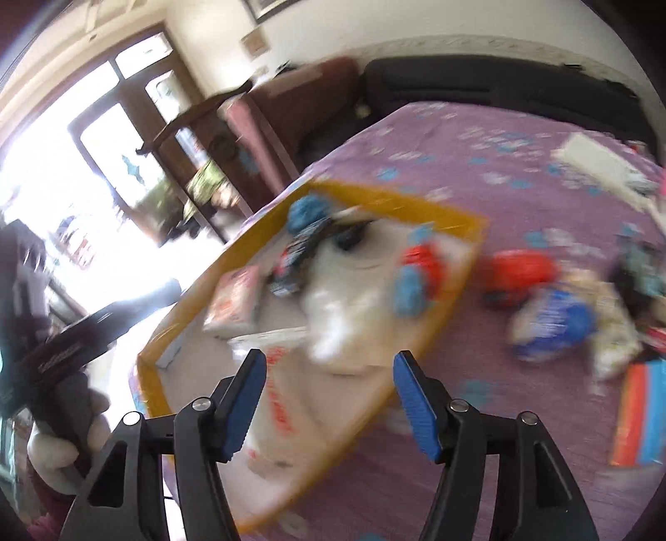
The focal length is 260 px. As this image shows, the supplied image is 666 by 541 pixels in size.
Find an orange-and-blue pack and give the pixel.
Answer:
(641,412)

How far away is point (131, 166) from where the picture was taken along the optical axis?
196.8 cm

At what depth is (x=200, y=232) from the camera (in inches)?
90.56

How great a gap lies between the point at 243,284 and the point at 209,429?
0.199m

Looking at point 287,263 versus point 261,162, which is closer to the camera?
point 287,263

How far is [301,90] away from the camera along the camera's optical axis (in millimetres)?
1105

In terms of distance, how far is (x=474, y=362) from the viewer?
15.9cm

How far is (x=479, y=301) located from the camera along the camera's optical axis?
7.29 inches

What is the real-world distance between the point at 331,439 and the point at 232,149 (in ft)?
2.767

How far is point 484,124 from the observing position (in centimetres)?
36.9

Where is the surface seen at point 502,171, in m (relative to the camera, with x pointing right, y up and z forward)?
(0.239, 0.160, 0.267)

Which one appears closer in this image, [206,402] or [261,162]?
[206,402]

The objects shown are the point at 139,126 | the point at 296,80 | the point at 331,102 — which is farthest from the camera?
the point at 139,126

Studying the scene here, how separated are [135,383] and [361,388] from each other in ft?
0.953

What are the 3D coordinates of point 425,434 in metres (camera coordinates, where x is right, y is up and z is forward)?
(0.031, -0.047, 0.068)

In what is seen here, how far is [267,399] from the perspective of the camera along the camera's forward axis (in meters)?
0.169

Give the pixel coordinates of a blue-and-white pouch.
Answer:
[554, 323]

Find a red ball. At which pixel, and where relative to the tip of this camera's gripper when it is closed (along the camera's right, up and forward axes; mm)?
(520, 271), offset (140, 48, 20)

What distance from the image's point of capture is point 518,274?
15.1cm

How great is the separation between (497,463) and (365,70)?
6.043 ft
